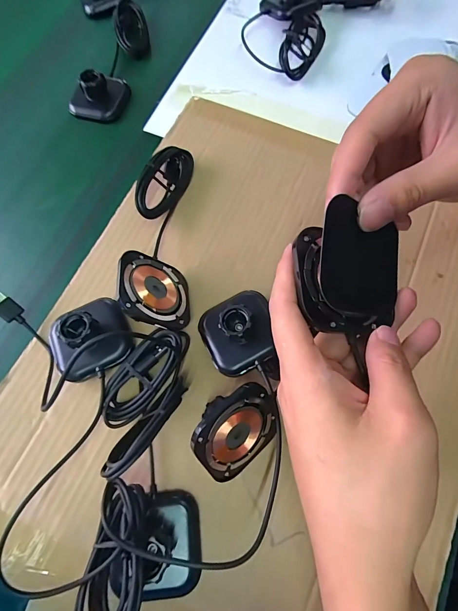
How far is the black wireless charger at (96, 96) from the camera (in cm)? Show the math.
Endpoints: (75, 89), (126, 107)
Real size ≈ 5.9 cm
Size in pixels = √((126 - 75)² + (107 - 89)²) = 54 px
Focal length ≈ 320 px
Depth = focal length · real size / size in pixels = 320 · 5.9 / 54 = 35.0 cm
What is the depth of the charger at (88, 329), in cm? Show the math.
Endpoints: (53, 358), (128, 322)
Real size ≈ 6.3 cm
Size in pixels = √((128 - 53)² + (358 - 322)²) = 83 px
Depth = focal length · real size / size in pixels = 320 · 6.3 / 83 = 24.3 cm
